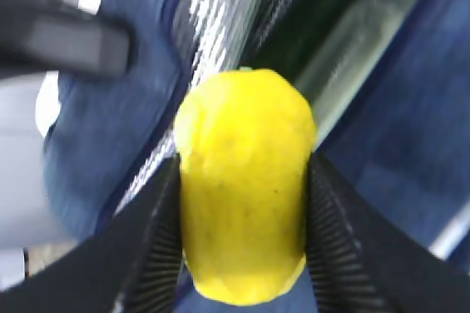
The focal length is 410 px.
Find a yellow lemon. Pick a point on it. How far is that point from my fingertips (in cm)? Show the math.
Where the fingertips would meet: at (243, 184), depth ≈ 12.1 cm
Yellow lemon: at (244, 130), depth ≈ 10.6 cm
Ahead = object depth - fingertip depth = 10.6 - 12.1 = -1.5 cm
Right of the fingertips ≈ 0.0 cm
Down from the fingertips ≈ -1.7 cm
Total distance = sqrt(ahead^2 + right^2 + down^2) = sqrt((-1.5)^2 + 0.0^2 + (-1.7)^2) = 2.3 cm
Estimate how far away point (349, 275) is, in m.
0.074
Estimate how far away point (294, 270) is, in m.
0.111
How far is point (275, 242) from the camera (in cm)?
10.6
